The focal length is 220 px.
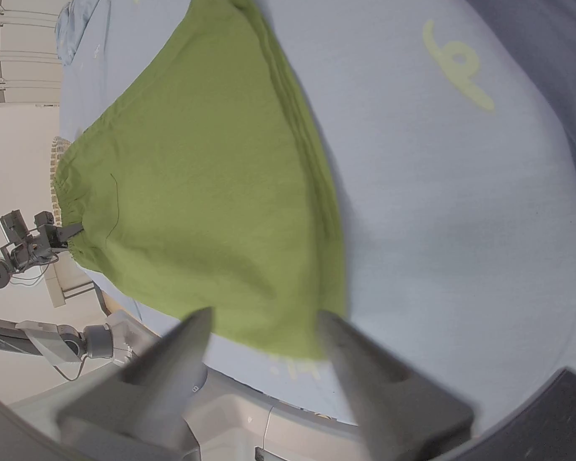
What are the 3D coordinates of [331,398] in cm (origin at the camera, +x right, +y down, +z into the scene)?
(3.9, 13.7, 15.6)

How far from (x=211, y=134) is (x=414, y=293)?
0.18 m

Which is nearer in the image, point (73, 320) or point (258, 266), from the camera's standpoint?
point (258, 266)

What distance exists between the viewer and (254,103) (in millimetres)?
126

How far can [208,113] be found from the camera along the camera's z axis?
0.15 m

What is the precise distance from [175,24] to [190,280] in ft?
0.89

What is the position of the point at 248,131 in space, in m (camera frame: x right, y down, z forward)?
(-0.027, -0.068, 0.139)

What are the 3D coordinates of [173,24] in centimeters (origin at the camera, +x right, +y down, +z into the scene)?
(-11.8, -22.0, 14.9)

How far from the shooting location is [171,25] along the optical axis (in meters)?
0.15

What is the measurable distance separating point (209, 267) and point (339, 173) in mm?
134

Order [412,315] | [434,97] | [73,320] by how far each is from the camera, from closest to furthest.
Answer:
1. [434,97]
2. [412,315]
3. [73,320]

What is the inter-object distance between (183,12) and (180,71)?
8.0 cm

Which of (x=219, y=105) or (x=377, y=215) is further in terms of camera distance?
(x=219, y=105)

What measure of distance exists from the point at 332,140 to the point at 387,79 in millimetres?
43

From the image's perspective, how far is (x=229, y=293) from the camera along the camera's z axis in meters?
0.17

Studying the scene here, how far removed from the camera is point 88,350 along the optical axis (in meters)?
0.35

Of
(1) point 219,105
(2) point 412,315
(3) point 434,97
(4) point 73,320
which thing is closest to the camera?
(3) point 434,97

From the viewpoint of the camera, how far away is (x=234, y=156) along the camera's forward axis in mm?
151

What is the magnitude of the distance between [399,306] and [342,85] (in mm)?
125

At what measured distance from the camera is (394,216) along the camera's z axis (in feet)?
0.35

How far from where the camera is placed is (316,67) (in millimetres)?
105

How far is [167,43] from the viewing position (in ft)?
0.48
